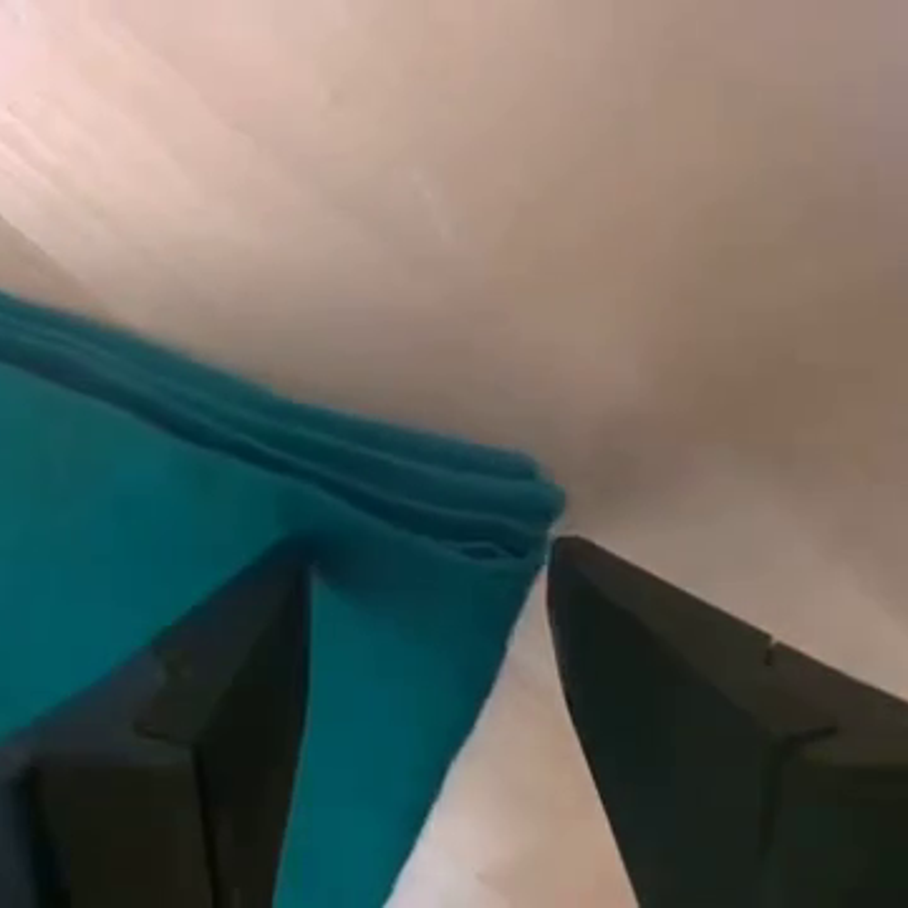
In the wrist camera view, aligning the jaws with the green cloth seen at (59, 475) takes a move of 5.6 cm left and 0.8 cm up.
The forward distance from the fingertips along the approach axis to the green cloth seen at (59, 475) is 2.0 cm.
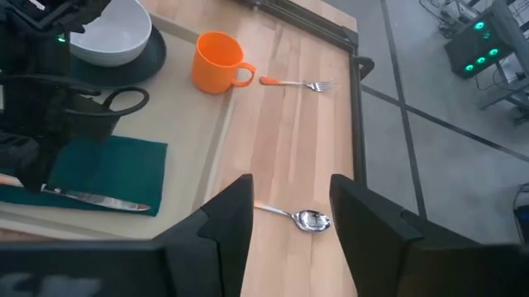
In the wrist camera view, aligning the jaws with the spoon seen at (312, 222) takes a move of 7.8 cm right and 25.2 cm down.
The forward distance from the fingertips along the approach axis to the green cloth seen at (114, 169) is 27.3 cm.
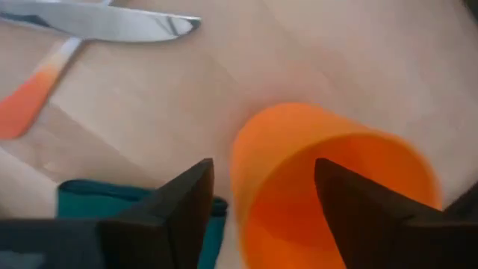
In the wrist camera view, aligning the jaws with the blade seen at (97, 22) takes a move of 10.1 cm left and 6.9 cm up.
The forward distance from the fingertips along the approach axis to the blade seen at (97, 22) is 6.9 cm.
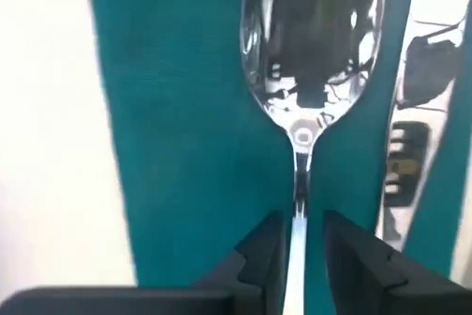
In the wrist camera view, aligning the jaws with the green cloth seen at (204, 149) takes a move of 3.6 cm left and 2.5 cm up.
